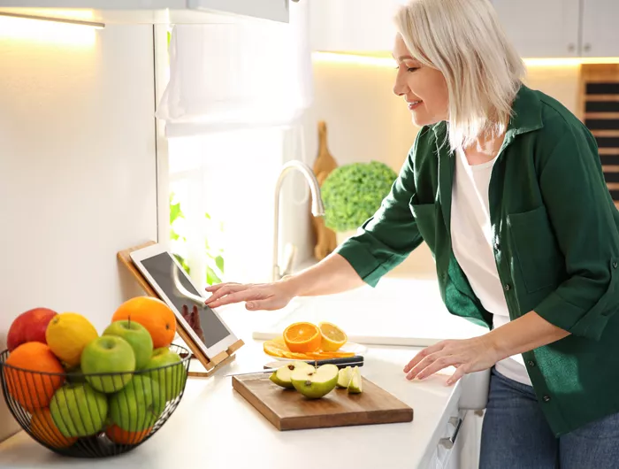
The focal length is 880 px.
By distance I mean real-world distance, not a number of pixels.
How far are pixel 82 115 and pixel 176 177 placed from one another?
71 centimetres

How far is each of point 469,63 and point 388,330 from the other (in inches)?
32.5

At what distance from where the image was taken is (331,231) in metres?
3.06

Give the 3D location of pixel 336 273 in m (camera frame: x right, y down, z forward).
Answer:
(0.06, 0.08, 1.85)

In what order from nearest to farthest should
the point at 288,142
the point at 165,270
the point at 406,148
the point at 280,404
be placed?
the point at 280,404 < the point at 165,270 < the point at 288,142 < the point at 406,148

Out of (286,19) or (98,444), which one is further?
(286,19)

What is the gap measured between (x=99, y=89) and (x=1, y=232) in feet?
1.30

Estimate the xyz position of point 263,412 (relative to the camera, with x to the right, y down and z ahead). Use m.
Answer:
(-0.07, 0.28, 1.40)

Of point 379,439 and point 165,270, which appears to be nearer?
point 379,439

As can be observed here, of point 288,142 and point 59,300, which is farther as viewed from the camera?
point 288,142

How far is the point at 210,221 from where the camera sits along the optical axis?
2486 millimetres

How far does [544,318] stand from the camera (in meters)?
1.46

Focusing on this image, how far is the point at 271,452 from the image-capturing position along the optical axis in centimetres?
125

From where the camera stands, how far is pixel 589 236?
1.44 m

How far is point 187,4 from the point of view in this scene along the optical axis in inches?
42.8

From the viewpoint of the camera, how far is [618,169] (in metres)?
3.56

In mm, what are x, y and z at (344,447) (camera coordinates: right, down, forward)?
(50, 307, 1268)

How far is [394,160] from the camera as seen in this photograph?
12.1ft

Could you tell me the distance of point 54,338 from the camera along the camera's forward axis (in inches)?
46.6

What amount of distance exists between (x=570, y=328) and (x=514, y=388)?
0.30 meters

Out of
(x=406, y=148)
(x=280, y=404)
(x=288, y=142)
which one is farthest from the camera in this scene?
(x=406, y=148)

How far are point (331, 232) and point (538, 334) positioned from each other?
5.36 feet

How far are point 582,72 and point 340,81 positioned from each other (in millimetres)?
1021
